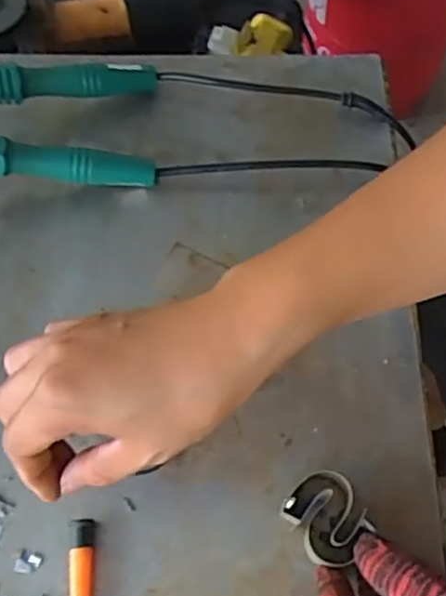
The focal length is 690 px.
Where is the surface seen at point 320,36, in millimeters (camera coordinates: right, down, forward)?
(187, -498, 1318)

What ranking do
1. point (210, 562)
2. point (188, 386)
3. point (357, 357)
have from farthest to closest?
point (357, 357) → point (210, 562) → point (188, 386)

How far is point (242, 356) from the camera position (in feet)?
1.037

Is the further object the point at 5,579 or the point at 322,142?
the point at 322,142

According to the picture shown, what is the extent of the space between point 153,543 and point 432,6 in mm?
1138

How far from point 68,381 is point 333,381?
20.8 centimetres

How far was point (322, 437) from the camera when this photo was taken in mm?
454

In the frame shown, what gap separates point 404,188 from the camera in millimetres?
325

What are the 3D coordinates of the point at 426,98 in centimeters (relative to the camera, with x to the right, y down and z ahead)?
(44.3, -43.5, 147.7)

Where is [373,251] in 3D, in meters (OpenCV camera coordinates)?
(0.071, -0.022, 0.320)

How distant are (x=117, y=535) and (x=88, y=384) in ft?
0.521

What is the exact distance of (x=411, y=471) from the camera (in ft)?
1.451

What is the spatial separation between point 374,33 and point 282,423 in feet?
3.360

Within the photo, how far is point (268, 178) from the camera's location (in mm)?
543

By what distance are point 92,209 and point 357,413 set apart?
250mm

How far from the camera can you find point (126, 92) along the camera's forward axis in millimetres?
564

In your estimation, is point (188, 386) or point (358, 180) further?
point (358, 180)

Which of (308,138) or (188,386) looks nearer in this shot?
(188,386)

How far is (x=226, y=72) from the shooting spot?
22.92 inches

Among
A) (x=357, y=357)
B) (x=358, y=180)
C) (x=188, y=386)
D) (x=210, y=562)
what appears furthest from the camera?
(x=358, y=180)

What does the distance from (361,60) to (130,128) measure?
0.666ft

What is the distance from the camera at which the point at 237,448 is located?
44.9cm

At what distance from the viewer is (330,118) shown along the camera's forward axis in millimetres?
566
